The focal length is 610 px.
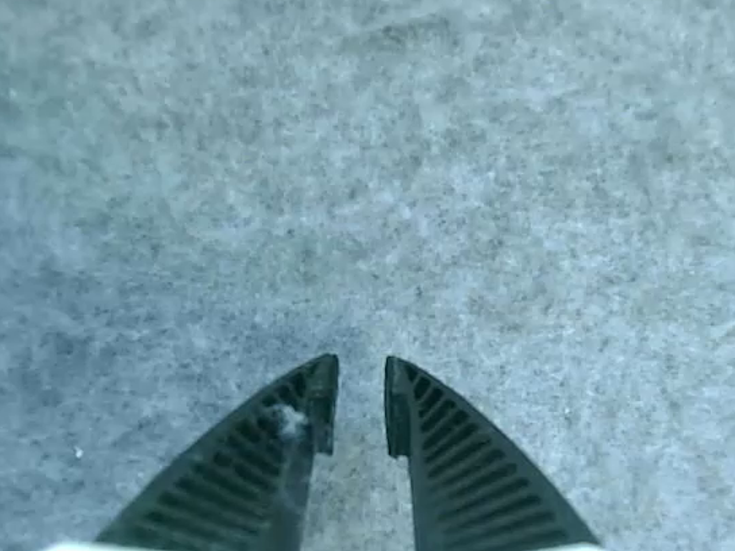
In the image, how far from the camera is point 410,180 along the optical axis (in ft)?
0.53

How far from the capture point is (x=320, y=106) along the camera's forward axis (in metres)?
0.16

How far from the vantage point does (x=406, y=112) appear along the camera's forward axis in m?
0.17

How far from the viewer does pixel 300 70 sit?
16.3 centimetres
